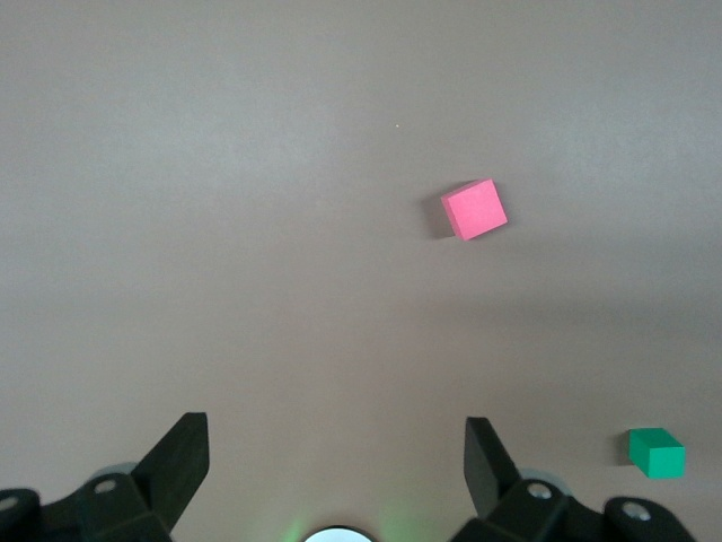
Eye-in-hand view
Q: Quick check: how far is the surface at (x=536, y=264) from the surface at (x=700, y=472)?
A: ~16.9 in
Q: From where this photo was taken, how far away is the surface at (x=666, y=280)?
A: About 24.4 in.
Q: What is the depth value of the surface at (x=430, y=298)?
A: Somewhere near 25.0 in.
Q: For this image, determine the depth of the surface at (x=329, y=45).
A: Roughly 22.4 in.
